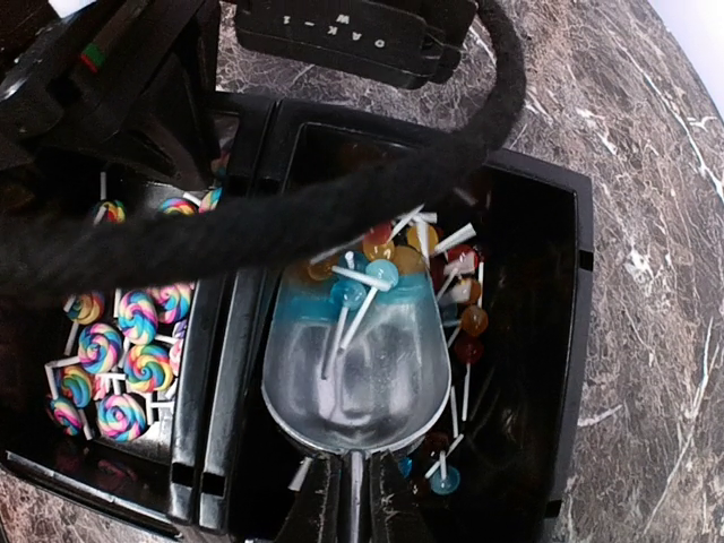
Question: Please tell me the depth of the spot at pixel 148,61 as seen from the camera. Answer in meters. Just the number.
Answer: 0.079

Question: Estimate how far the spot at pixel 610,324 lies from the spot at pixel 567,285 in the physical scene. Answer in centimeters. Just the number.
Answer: 12.1

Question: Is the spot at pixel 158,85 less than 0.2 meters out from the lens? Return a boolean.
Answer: true

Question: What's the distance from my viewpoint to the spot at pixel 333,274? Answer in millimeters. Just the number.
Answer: 156

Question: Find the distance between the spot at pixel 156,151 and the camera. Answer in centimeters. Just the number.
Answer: 13.6

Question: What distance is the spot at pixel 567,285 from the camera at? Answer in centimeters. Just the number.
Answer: 12.2

